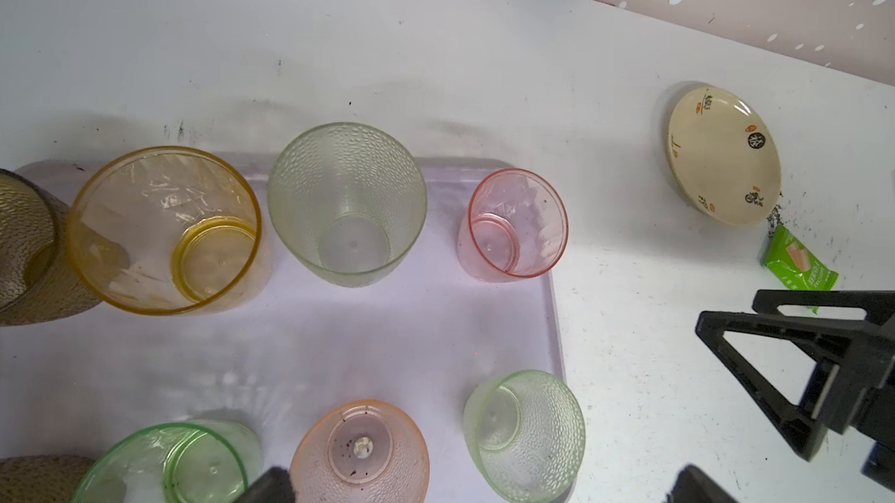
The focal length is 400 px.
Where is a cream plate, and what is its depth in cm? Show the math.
Pixel: (723, 155)
Edges: (686, 94), (761, 219)
Size in the image = sqrt((761 - 686)^2 + (219 - 94)^2) = 146 px
True size: about 15.2 cm
Depth = focal length * true size / size in the image = 400 * 15.2 / 146 = 41.6 cm
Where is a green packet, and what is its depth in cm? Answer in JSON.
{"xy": [796, 267], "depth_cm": 42.4}
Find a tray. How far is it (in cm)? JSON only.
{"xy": [70, 382], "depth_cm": 24.8}
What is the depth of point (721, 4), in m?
0.47
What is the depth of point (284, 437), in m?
0.28
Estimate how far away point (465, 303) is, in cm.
33.0
